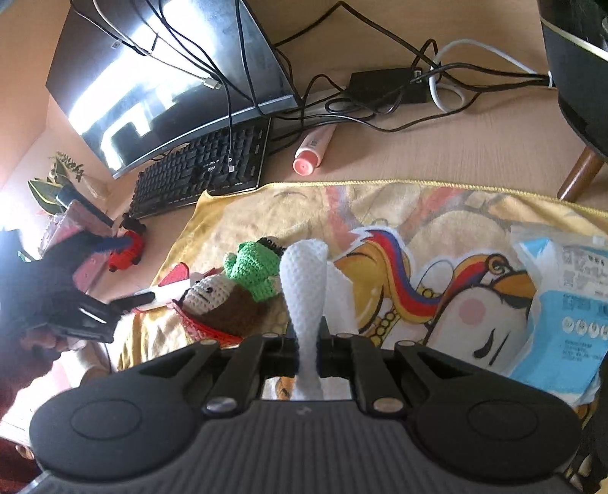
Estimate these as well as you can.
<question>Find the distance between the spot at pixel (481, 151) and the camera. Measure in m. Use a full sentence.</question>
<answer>The spot at pixel (481, 151) has a depth from the camera of 0.240 meters.</answer>
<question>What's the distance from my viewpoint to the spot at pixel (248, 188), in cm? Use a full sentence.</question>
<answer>Looking through the camera, the spot at pixel (248, 188) is about 38.0 centimeters away.</answer>
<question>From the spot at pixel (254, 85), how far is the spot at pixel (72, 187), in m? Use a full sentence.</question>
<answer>The distance from the spot at pixel (254, 85) to the spot at pixel (72, 187) is 0.740 meters.</answer>
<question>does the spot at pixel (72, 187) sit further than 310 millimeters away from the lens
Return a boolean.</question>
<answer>True</answer>
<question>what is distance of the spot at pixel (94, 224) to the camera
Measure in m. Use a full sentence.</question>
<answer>Along the camera's viewing axis, the spot at pixel (94, 224) is 0.569 meters out.</answer>
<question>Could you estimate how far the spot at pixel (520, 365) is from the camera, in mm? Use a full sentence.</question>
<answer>The camera is separated from the spot at pixel (520, 365) by 113 millimeters.</answer>
